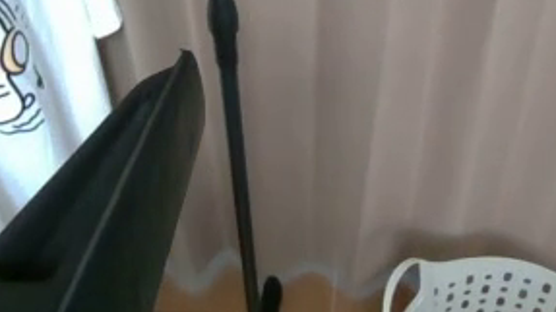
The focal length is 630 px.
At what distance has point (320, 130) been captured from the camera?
45.57 inches

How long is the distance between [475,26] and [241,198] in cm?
42.8

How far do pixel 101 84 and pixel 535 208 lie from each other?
0.822 meters

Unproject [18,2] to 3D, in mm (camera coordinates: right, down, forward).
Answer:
(-315, -191, 836)

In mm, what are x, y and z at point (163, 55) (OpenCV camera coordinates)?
(-175, -162, 1044)

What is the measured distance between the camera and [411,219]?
1.285m

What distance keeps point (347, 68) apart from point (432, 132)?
206 mm

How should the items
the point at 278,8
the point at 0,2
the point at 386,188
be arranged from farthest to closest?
the point at 386,188, the point at 278,8, the point at 0,2

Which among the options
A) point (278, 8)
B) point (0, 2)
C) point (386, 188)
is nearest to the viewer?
point (0, 2)

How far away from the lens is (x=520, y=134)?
3.504 ft

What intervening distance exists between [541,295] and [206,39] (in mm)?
720

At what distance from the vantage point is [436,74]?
1010 millimetres

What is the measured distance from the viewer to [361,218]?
123.4cm

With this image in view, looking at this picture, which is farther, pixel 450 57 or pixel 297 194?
pixel 297 194

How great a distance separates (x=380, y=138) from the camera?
42.79 inches

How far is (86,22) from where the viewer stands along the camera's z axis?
0.941 meters

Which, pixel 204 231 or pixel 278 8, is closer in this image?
pixel 278 8

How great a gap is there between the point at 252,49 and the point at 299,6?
98mm

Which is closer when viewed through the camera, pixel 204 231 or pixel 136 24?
pixel 136 24

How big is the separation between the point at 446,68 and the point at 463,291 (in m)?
0.396

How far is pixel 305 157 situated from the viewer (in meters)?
1.213

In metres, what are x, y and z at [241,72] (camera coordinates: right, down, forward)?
(-0.053, -0.133, 1.023)

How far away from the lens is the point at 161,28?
1009 mm
